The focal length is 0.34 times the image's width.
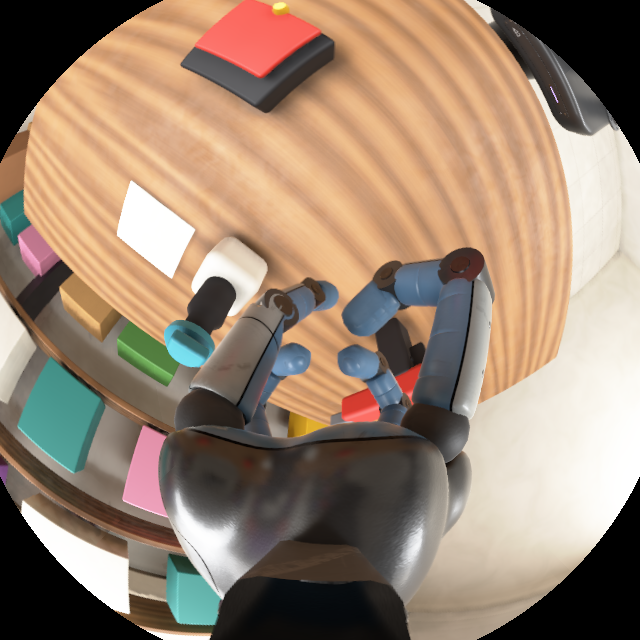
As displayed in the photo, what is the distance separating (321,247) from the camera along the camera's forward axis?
31.2cm

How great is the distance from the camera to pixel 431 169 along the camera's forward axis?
0.214 meters

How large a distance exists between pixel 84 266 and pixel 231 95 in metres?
0.567

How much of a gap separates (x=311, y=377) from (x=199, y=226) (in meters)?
0.444

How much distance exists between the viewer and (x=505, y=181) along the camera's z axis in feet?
0.641

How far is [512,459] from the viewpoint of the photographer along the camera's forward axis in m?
1.033

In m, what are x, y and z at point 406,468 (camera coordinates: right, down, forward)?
(0.012, 0.021, 0.024)

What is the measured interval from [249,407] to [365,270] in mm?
317

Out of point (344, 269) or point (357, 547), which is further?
point (344, 269)

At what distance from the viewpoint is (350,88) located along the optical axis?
149 millimetres

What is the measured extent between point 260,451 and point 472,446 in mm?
2313

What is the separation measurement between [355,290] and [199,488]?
0.357 m

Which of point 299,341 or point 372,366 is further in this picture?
point 299,341

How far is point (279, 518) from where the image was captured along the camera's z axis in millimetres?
22

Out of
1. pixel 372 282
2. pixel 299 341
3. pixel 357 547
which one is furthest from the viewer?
pixel 299 341

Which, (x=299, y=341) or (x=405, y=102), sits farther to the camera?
(x=299, y=341)

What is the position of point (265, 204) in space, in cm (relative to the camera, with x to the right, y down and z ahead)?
(-7.7, -16.3, 26.6)

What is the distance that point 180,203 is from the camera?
254 millimetres

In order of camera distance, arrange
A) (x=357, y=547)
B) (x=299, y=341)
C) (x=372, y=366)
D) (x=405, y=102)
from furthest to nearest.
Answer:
(x=299, y=341)
(x=405, y=102)
(x=372, y=366)
(x=357, y=547)

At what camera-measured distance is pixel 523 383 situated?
132.7 cm

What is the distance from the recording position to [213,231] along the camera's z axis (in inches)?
11.50

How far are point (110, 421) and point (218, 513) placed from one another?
127.2 cm

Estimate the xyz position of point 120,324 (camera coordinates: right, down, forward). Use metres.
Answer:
(-1.185, 0.027, 0.885)
